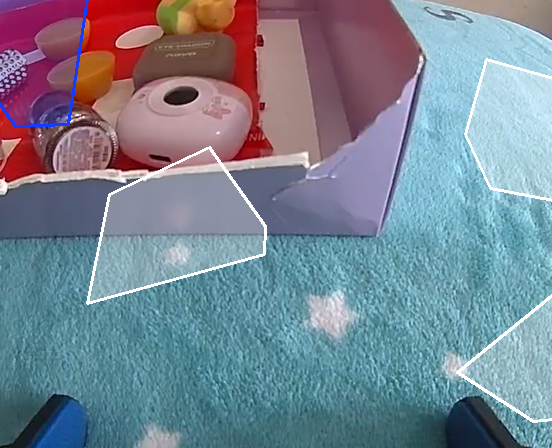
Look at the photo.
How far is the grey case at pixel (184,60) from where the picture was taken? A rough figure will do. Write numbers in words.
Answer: nineteen centimetres
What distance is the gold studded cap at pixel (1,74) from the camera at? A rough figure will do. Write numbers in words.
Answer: twenty centimetres
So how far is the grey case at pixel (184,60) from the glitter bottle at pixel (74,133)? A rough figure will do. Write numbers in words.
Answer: seven centimetres
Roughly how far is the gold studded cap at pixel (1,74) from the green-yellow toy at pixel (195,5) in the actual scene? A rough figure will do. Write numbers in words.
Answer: twelve centimetres
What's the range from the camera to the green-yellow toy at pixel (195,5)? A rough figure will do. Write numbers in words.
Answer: twenty-two centimetres
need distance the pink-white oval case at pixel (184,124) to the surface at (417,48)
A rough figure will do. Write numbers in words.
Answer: eight centimetres
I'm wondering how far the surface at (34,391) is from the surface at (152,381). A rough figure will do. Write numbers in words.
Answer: four centimetres
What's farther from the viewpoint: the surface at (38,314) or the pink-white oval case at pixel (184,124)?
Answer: the pink-white oval case at pixel (184,124)
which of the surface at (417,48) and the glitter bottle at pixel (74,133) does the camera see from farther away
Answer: the glitter bottle at pixel (74,133)
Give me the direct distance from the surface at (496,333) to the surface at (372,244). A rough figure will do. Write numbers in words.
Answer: five centimetres
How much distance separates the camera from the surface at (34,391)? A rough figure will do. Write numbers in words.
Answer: eleven centimetres
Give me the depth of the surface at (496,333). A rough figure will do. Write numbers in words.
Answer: twelve centimetres
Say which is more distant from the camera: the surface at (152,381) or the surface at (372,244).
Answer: the surface at (372,244)
